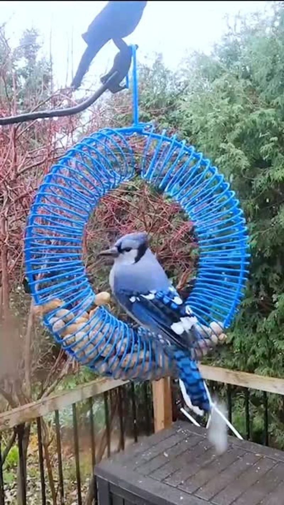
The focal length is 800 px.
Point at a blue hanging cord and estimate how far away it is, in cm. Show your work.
Pixel: (135, 88)
Edges: (133, 45), (135, 125)
Apparent span = √((135 - 133)² + (125 - 45)²) = 80 px
True span ≈ 8.9 cm
Depth = focal length · true span / apparent span = 800 · 8.9 / 80 = 89.0 cm
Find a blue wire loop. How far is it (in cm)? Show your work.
Pixel: (75, 213)
Edges: (103, 372), (133, 46)
Apparent span = √((133 - 103)² + (372 - 46)²) = 327 px
True span ≈ 36.0 cm
Depth = focal length · true span / apparent span = 800 · 36.0 / 327 = 88.1 cm
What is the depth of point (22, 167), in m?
1.229
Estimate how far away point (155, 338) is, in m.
0.855
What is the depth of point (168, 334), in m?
0.840
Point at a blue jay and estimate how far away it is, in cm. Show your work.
Pixel: (164, 322)
Edges: (120, 239), (226, 445)
Apparent span = √((226 - 120)² + (445 - 239)²) = 232 px
True span ≈ 24.7 cm
Depth = focal length · true span / apparent span = 800 · 24.7 / 232 = 85.2 cm
